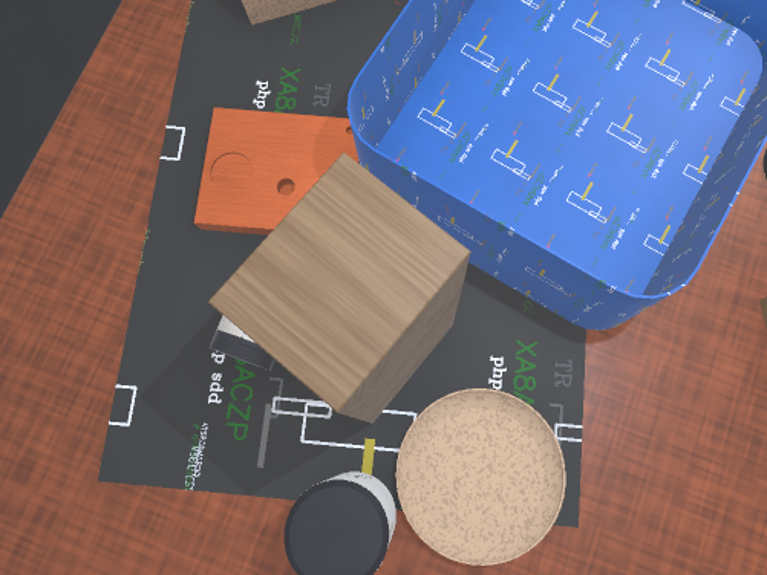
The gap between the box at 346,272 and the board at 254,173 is 27mm.
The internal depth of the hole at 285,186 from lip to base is 14mm.
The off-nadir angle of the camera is 12 deg.
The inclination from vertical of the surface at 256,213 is 90 deg.
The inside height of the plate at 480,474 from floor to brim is 12mm.
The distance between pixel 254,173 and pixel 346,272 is 287mm.
